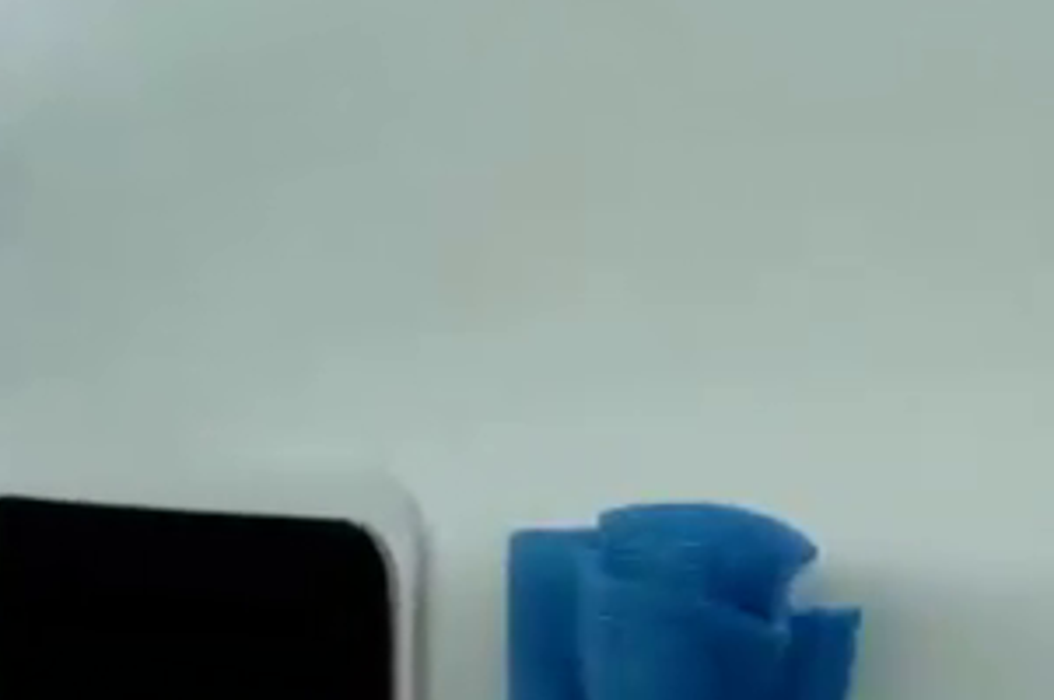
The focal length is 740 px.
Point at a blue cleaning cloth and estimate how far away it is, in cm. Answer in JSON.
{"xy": [667, 670], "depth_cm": 10.1}
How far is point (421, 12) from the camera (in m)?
0.21
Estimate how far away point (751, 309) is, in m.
0.17
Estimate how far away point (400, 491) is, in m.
0.18
